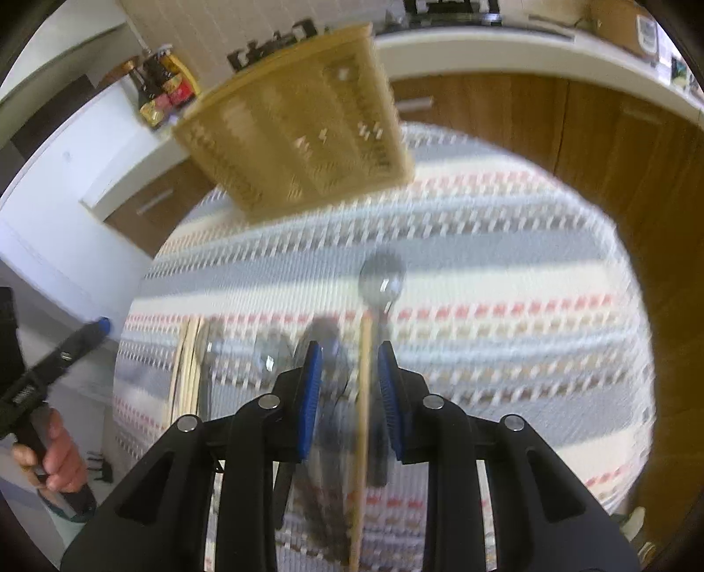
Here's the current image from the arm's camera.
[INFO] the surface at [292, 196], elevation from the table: 0.02 m
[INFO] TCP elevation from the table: 0.04 m
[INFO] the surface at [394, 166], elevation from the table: 0.02 m
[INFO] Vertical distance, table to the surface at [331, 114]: 0.09 m
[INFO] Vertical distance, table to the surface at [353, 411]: 0.00 m
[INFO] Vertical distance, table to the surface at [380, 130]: 0.06 m
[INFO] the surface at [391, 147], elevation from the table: 0.04 m
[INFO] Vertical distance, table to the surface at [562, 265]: 0.00 m
